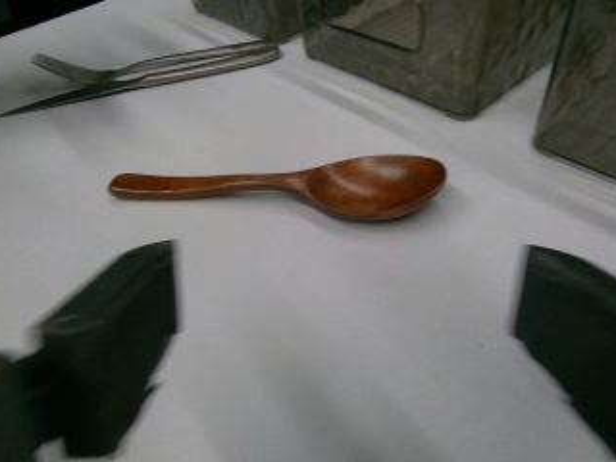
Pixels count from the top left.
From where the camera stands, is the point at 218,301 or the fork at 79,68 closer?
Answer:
The point at 218,301.
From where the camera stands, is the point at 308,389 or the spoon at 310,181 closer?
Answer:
The point at 308,389.
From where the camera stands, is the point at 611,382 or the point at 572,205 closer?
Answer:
The point at 611,382.
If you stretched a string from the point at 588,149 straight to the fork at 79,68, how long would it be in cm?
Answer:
38.9cm.
